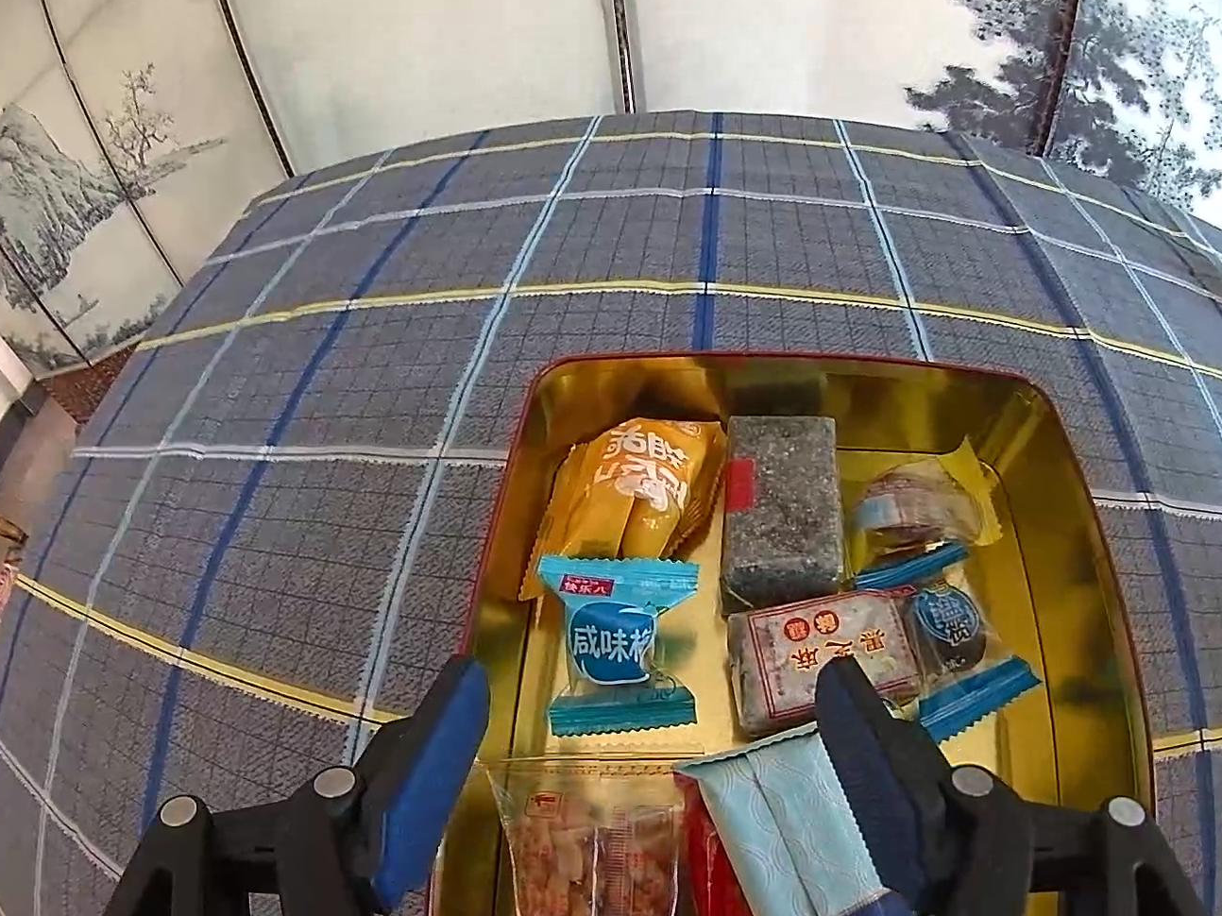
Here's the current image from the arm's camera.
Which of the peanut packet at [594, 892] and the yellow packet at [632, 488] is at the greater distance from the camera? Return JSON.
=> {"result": "yellow packet"}
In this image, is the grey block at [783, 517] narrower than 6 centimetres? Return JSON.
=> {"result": true}
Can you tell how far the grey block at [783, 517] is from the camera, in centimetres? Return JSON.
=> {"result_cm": 17.0}
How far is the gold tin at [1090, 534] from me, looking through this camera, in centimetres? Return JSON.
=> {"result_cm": 13.8}
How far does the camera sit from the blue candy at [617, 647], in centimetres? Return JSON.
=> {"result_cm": 14.9}
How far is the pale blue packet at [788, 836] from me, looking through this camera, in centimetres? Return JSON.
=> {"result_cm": 12.0}
